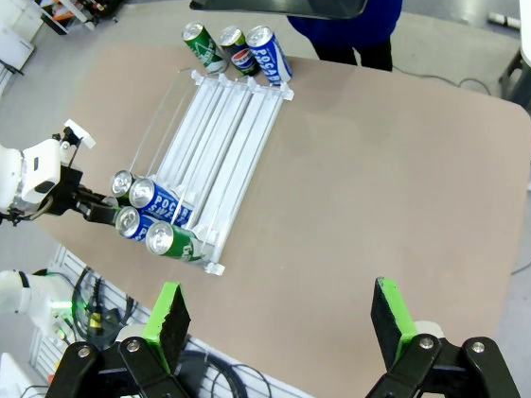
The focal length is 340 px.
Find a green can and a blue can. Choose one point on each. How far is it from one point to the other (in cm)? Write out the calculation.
Green can: at (169, 241), depth ≈ 48.1 cm
Blue can: at (149, 197), depth ≈ 52.0 cm
Difference across the image ≈ 8.0 cm
Depth difference = 52.0 - 48.1 = 3.9 cm
Distance = sqrt(difference across the image^2 + depth difference^2) = sqrt(8.0^2 + 3.9^2) = 8.9 cm
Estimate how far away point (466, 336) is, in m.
0.448
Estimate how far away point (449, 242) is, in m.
0.505
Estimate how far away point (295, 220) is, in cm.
58.8
